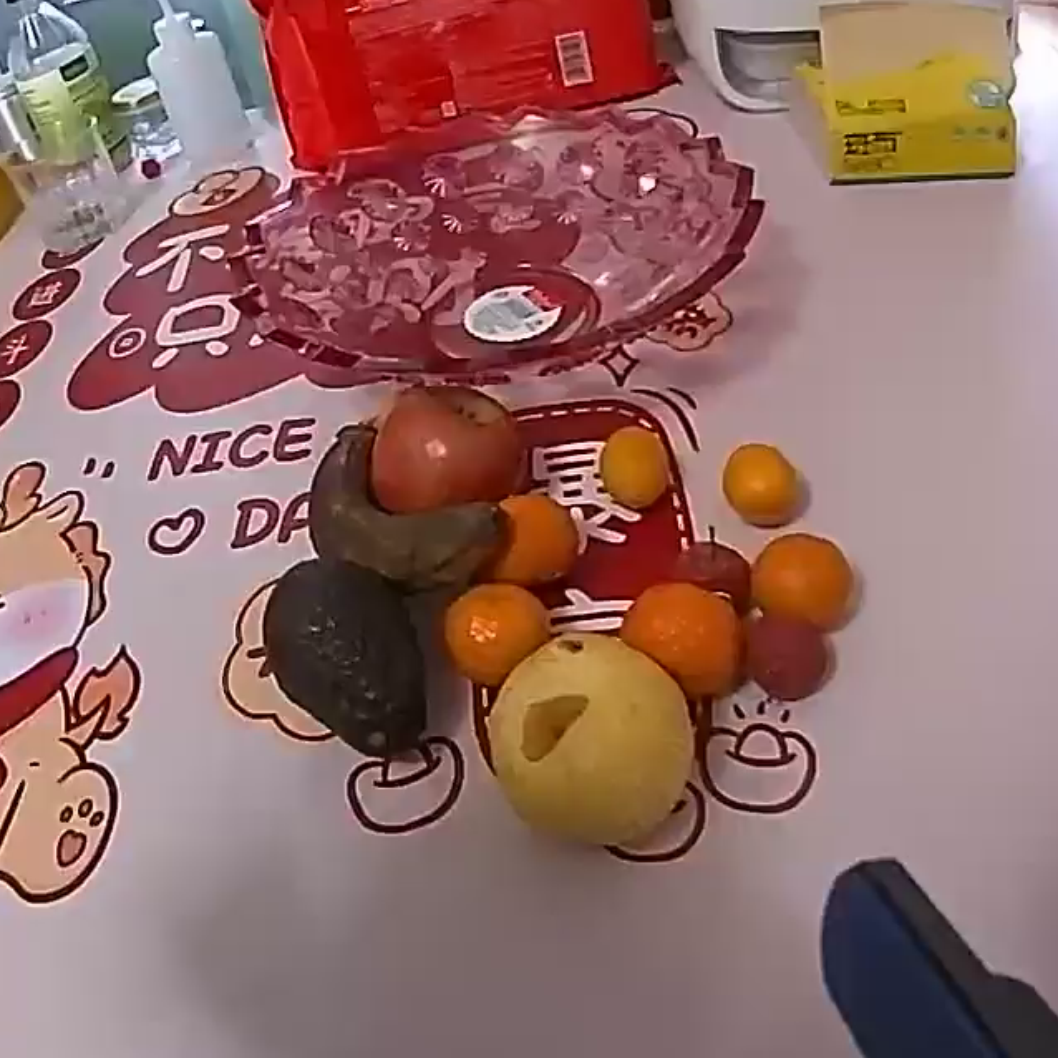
> Which side of the image is free of the dark avocado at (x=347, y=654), left or right?
right
> Splitting the photo down the middle, which half would be safe to throw away if the dark avocado is needed, left or right?
right
